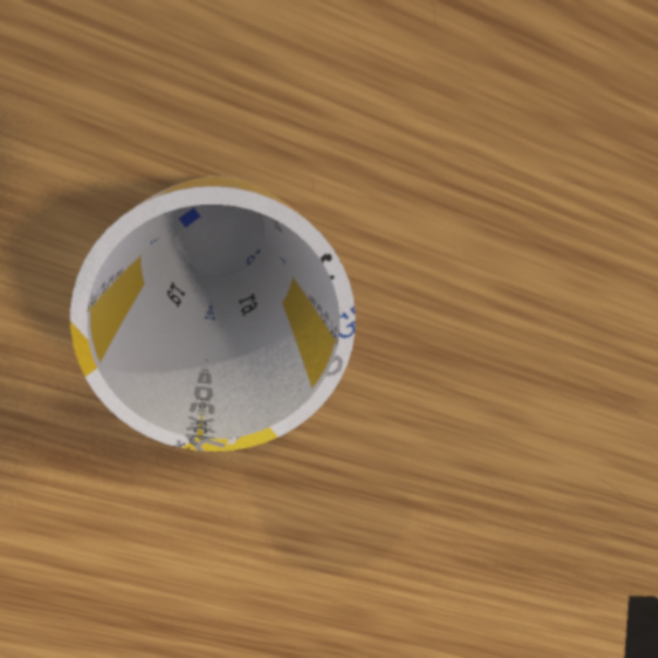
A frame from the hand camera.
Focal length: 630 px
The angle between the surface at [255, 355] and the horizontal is 83 deg.
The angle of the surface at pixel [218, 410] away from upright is 4 deg.
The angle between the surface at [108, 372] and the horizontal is 85 deg.
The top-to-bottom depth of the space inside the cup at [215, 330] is 71 mm.
